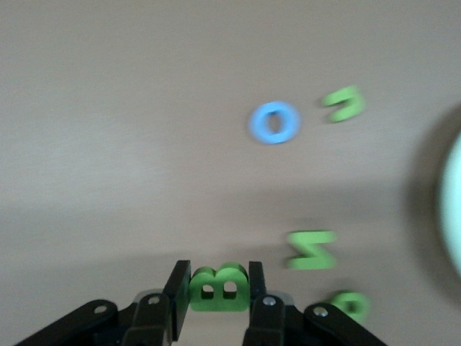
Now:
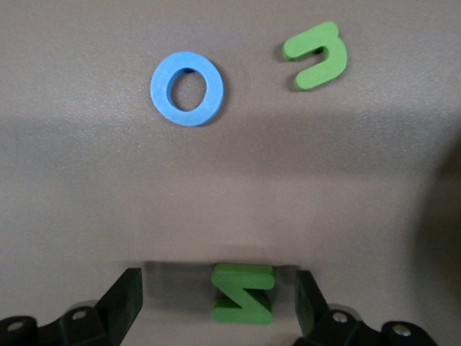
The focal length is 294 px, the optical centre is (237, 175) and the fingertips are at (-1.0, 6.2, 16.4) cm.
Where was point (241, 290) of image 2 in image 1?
[315, 243]
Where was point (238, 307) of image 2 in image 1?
[312, 256]
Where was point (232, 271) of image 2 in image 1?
[307, 232]
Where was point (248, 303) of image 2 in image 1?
[320, 252]
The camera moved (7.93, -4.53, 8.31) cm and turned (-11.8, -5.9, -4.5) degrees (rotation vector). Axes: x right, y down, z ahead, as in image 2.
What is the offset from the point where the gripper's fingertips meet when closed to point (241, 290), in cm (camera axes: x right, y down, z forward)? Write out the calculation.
Same point in image 1: (315, 243)
Lens distortion: small
Corrected for the turn = (315, 243) rotated by (11.8, 5.9, 4.5) degrees = (342, 190)
Parallax in x = 342 − 241 = 101 px
Pixels from centre = 342 − 237 = 105 px
Depth = (focal length × move right − pixels from centre × move ahead) / parallax = (294 × 7.93 − 105 × 8.31) / 101 = (2331.42 − 872.55) / 101 = 1458.87 / 101 = 14.4 cm
Right of the camera = (x − centre x) × depth / focal length = (241 − 237) × 14.4 / 294 = 0.2 cm
Down from the camera = (y − centre y) × depth / focal length = (290 − 175) × 14.4 / 294 = 5.6 cm
From the fingertips = (right, down, depth) − fingertips = (0.2, 5.6, 14.4) − (-1.0, 6.2, 16.4) = (1.2, -0.6, -2.0) cm
Between the fingers? yes
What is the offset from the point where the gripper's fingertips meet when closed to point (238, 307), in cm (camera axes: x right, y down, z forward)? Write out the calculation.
Same point in image 1: (312, 256)
Lens distortion: small
Corrected for the turn = (312, 256) rotated by (11.8, 5.9, 4.5) degrees = (338, 202)
Parallax in y = 202 − 307 = -105 px
Pixels from centre = 202 − 175 = 27 px
Depth = (focal length × move down − pixels from centre × move ahead) / parallax = (294 × (-4.53) − 27 × 8.31) / (-105) = (-1331.82 − 224.37) / (-105) = -1556.19 / (-105) = 14.8 cm
Right of the camera = (x − centre x) × depth / focal length = (238 − 237) × 14.8 / 294 = 0.1 cm
Down from the camera = (y − centre y) × depth / focal length = (307 − 175) × 14.8 / 294 = 6.6 cm
From the fingertips = (right, down, depth) − fingertips = (0.1, 6.6, 14.8) − (-1.0, 6.2, 16.4) = (1.1, 0.4, -1.6) cm
Between the fingers? yes
